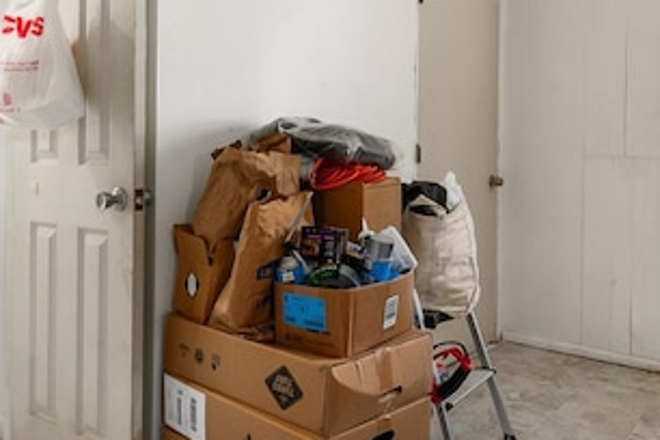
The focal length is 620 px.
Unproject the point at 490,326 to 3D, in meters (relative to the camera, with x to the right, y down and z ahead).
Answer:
(0.98, 0.62, 3.78)

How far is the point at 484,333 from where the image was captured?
3705 mm

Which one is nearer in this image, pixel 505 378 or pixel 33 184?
pixel 33 184

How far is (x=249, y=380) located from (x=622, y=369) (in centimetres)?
253

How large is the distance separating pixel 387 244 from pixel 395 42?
1.36m

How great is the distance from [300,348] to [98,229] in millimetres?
766

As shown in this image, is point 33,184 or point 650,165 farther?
point 650,165

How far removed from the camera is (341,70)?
8.33ft

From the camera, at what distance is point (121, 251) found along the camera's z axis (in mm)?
1910

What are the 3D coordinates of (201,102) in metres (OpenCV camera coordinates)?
(-0.41, -0.39, 2.01)

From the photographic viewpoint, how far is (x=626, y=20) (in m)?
3.26

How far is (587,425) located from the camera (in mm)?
2753

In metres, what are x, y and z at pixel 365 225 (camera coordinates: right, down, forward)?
(0.11, 0.01, 1.92)

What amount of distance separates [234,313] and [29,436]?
1.06 meters

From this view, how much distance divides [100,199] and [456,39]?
214 centimetres

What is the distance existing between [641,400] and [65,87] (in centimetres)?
285

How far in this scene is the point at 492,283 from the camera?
3749 mm

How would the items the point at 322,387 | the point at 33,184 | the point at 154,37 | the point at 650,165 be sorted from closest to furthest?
the point at 322,387, the point at 154,37, the point at 33,184, the point at 650,165

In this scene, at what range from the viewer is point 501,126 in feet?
12.2

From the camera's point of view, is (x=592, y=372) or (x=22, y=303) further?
(x=592, y=372)

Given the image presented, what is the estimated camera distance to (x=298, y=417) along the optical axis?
1.60m

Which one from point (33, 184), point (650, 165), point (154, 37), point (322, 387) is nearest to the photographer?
point (322, 387)

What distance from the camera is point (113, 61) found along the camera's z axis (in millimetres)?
1873
